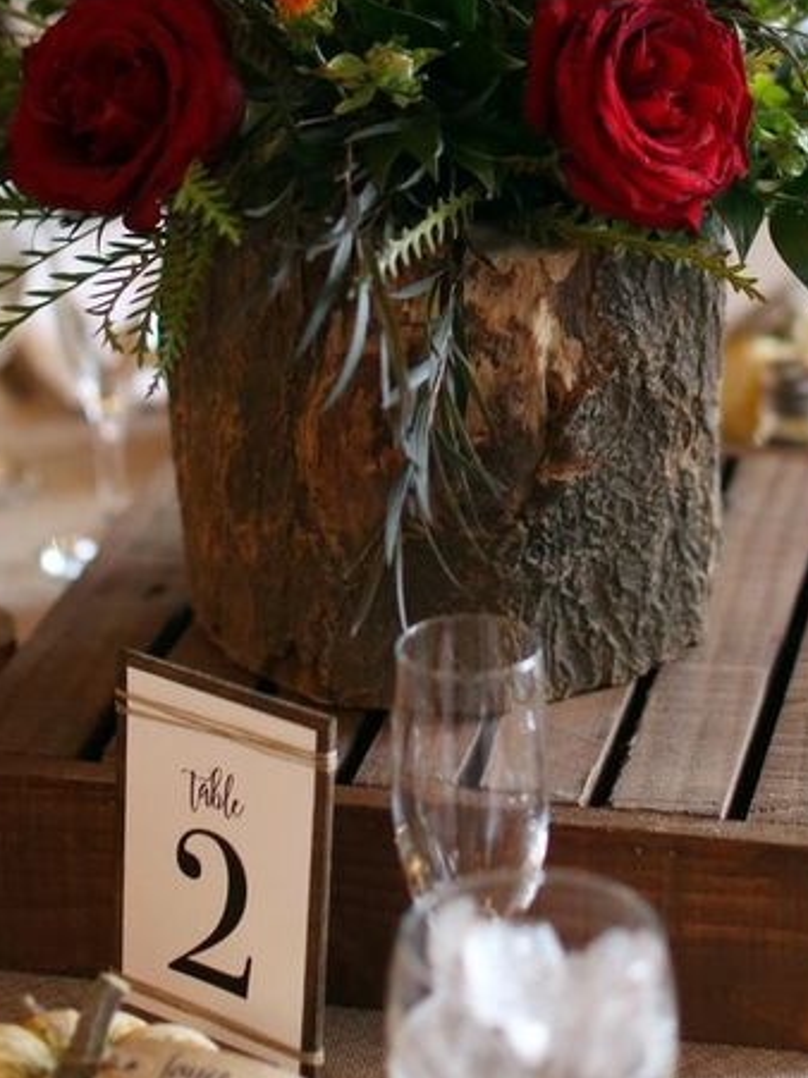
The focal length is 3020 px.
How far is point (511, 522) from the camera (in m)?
1.259
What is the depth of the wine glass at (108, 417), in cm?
167.4
